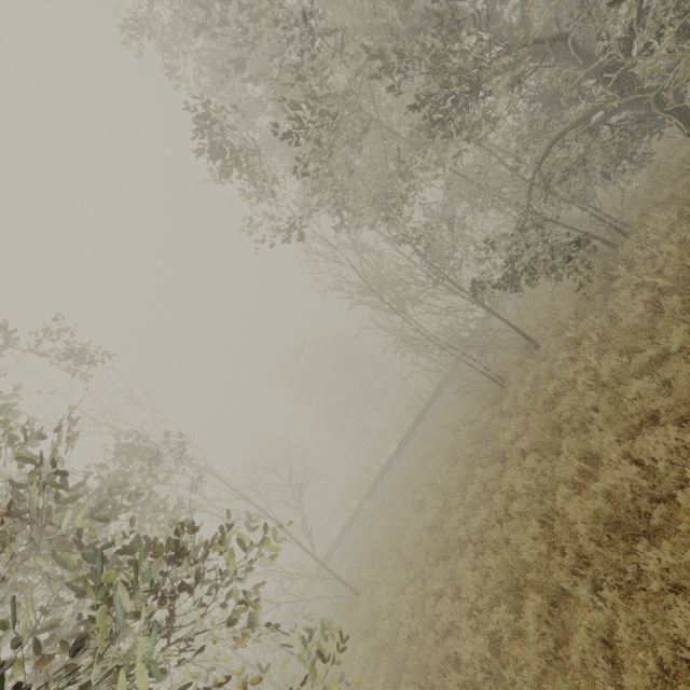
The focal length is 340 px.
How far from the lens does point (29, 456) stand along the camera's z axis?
8.64ft

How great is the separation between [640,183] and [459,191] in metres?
7.13

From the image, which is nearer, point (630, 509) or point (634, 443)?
point (630, 509)

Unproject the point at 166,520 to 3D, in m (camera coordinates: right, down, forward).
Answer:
(-3.00, 2.95, 5.80)

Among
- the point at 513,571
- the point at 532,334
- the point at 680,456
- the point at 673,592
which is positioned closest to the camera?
the point at 673,592

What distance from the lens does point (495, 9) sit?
8.75 m

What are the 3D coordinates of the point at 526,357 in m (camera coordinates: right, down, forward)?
(6.65, 0.45, 12.62)

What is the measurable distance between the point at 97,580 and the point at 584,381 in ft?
30.8

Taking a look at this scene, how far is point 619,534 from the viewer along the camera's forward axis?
4801mm

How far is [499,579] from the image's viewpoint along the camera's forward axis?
20.8 ft

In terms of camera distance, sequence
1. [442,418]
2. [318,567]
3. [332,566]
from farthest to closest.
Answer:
1. [318,567]
2. [332,566]
3. [442,418]

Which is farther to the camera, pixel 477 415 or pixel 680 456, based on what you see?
pixel 477 415

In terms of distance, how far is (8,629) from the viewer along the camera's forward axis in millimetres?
1681

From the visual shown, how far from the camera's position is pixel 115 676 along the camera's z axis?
2561 mm

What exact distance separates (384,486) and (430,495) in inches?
357

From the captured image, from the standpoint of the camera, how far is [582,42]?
8.83 m

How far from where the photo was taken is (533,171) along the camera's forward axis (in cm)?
1041

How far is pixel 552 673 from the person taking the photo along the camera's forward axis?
196 inches

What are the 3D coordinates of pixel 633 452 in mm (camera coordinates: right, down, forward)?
(4552, 1693, 5445)

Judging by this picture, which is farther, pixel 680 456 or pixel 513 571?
pixel 513 571

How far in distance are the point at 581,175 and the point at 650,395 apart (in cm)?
822

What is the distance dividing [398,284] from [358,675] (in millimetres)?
12380

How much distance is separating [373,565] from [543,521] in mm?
10077
